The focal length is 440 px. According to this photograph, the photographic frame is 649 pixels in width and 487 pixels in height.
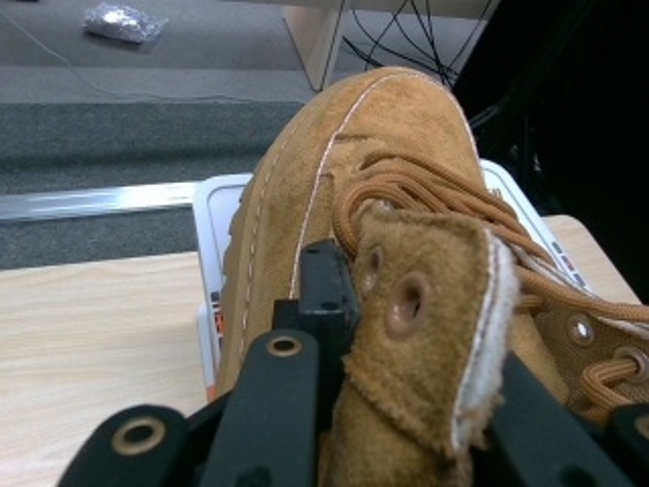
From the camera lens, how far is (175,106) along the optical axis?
1.490 meters

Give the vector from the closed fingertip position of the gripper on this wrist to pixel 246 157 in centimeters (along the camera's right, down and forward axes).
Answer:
(-26.1, -28.7, 130.9)

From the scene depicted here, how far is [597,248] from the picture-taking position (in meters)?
0.581

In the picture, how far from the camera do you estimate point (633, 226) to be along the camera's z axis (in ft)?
3.950

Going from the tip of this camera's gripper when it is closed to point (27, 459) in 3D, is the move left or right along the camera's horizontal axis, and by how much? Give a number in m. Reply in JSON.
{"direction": "left", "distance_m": 0.224}

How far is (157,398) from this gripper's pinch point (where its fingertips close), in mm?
306

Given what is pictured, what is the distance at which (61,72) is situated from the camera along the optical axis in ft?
4.824

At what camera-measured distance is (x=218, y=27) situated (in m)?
1.819

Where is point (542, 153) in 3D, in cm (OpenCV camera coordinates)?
(73.1, -30.3, 148.5)

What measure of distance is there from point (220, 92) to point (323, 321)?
1644 millimetres

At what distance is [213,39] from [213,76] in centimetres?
24.6

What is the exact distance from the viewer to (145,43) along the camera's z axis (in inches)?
65.15

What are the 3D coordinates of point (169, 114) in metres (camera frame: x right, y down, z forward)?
(-0.520, -0.432, 1.462)

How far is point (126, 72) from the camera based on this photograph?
1542 millimetres

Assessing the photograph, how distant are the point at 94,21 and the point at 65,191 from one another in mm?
798

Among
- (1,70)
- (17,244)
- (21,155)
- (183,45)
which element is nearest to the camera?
(17,244)

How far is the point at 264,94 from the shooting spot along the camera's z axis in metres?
1.630

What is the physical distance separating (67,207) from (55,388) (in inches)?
38.01

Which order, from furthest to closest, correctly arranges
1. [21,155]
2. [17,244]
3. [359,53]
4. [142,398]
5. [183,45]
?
[359,53] > [183,45] > [21,155] > [17,244] > [142,398]

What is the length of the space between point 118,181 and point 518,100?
47.64 inches

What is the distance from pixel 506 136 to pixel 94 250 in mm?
1275

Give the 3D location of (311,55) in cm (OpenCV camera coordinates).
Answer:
(-5.2, -73.5, 171.9)

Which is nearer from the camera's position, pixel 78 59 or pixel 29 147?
pixel 29 147

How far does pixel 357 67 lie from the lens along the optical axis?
1819 millimetres

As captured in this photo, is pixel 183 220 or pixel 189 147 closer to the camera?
pixel 183 220

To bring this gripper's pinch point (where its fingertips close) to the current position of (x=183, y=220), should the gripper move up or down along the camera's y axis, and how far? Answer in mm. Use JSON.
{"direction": "up", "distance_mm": 74}

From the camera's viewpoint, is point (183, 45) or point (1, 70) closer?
point (1, 70)
